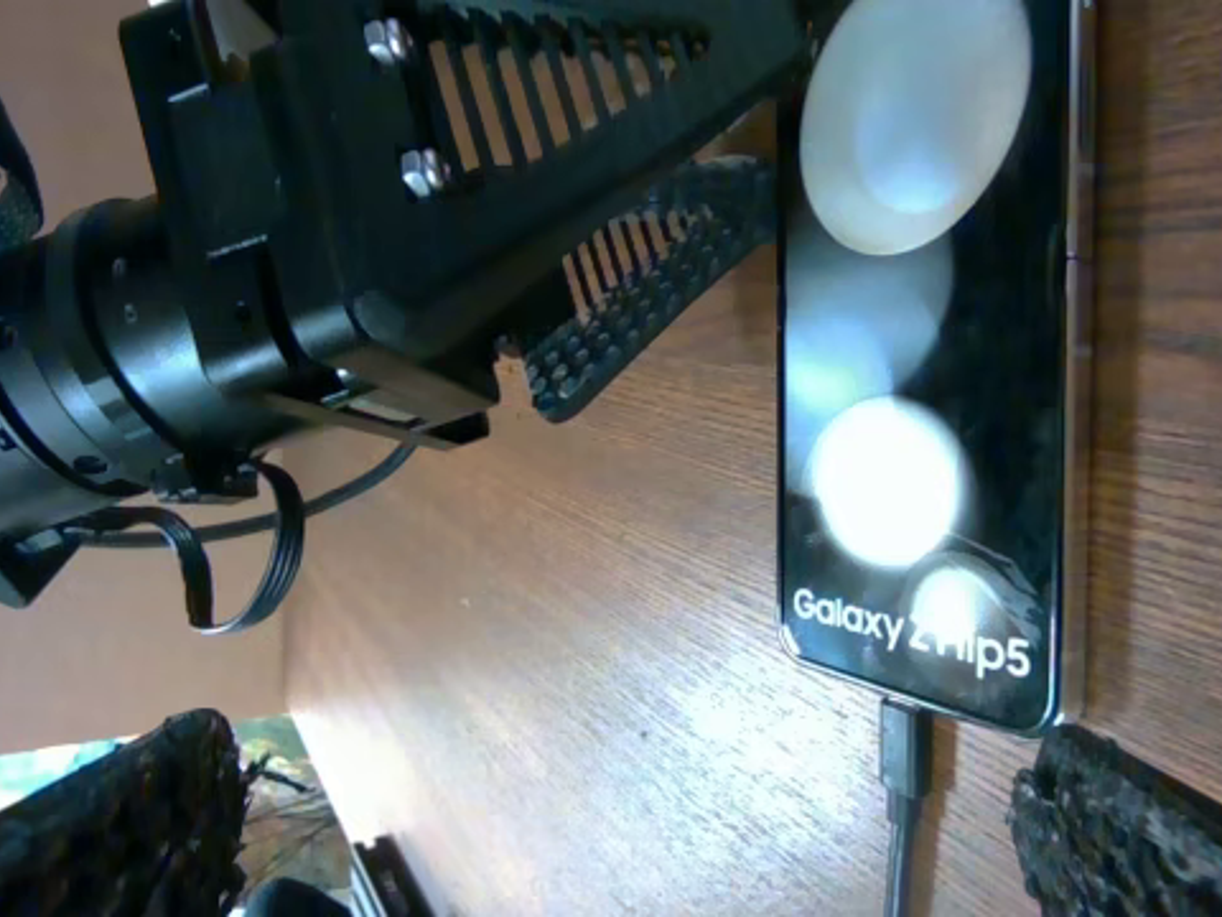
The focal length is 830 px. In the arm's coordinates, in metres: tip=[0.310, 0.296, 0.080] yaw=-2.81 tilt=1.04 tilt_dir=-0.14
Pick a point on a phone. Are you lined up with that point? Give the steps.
Phone: pixel (935, 334)
Going straight down, the gripper lands at: (1049, 656)
Error right in the picture ≈ -0.025 m
Error up in the picture ≈ 0.057 m
Picture right, in the arm's axes = (cos(yaw), sin(yaw)) = (cos(-2.81), sin(-2.81)) = (-0.946, -0.326)
Picture up, in the arm's axes = (-sin(yaw), cos(yaw)) = (0.326, -0.946)
Move = error right · picture right + error up · picture up = -0.025 · (-0.946, -0.326) + 0.057 · (0.326, -0.946) = (0.042, -0.046) m
Goal = tip + move = (0.310, 0.296) + (0.042, -0.046) = (0.352, 0.250) m
Length of the move = √(0.042² + (-0.046)²) = 0.062 m
Lined up (within 0.02 m)? 0.062 ≥ 0.02, so no
